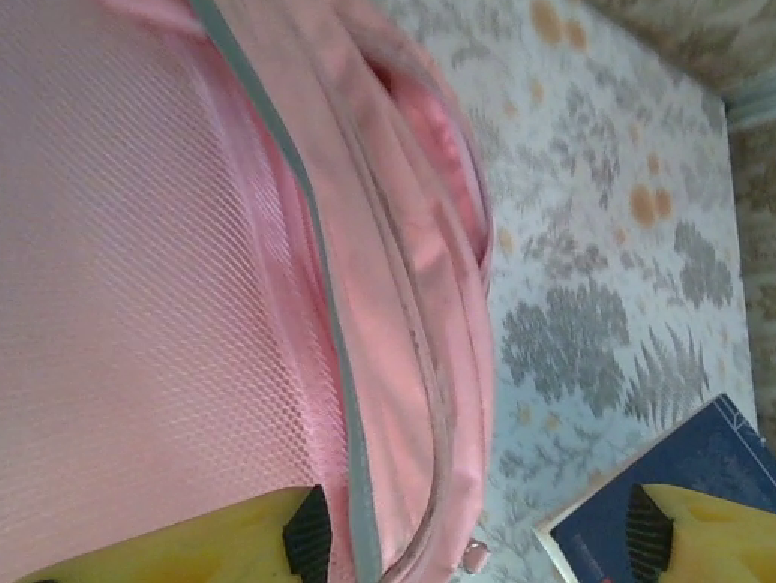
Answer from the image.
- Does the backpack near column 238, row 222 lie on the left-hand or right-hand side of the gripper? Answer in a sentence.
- The answer is left.
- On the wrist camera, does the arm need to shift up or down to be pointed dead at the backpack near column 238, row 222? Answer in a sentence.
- Go up.
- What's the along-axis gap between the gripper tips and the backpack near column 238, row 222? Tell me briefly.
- Around 0.087 m forward.
